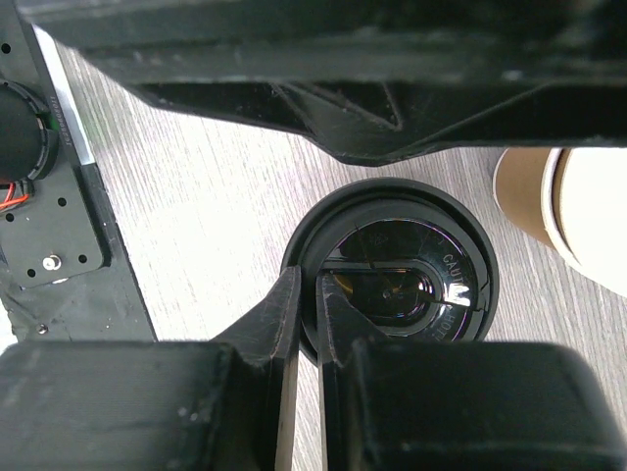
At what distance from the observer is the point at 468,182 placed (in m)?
0.24

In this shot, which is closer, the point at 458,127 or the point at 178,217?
the point at 458,127

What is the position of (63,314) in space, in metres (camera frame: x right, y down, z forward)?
(-0.182, 0.057, 0.274)

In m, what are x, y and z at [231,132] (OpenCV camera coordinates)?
(-0.054, -0.066, 0.248)

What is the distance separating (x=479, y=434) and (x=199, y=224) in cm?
24.8

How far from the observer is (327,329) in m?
0.09

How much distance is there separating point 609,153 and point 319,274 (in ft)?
0.37

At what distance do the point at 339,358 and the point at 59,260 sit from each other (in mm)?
266

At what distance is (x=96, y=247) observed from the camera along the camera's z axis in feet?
0.85

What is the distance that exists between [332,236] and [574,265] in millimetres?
99

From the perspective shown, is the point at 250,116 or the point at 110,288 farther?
the point at 110,288

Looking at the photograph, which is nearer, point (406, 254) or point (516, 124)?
point (516, 124)

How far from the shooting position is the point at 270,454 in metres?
0.07

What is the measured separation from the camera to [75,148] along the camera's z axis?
0.846 ft

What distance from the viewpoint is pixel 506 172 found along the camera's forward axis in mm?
208

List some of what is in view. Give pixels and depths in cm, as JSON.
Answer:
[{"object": "black lid", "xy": [421, 285], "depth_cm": 14.5}]

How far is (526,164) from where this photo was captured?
18.0 cm

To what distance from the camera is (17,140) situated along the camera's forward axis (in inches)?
8.82
